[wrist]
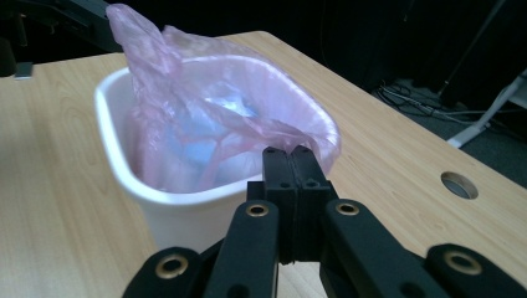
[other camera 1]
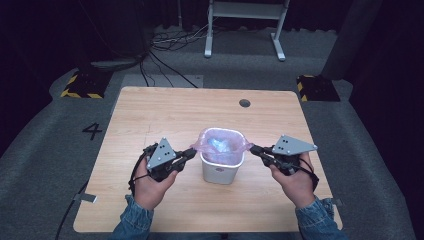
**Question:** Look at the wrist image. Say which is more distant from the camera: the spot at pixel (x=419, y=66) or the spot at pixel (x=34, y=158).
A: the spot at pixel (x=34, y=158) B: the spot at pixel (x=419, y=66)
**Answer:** B

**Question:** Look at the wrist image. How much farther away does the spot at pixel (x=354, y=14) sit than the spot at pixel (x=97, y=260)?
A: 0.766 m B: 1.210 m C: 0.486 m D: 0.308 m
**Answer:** B

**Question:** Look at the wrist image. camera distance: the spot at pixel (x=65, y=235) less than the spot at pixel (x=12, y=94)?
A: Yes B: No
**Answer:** A

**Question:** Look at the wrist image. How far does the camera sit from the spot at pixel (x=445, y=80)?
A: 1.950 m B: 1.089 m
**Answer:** A

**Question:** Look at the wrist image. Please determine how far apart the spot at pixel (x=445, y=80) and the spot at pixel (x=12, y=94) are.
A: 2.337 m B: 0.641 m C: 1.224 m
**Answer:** A

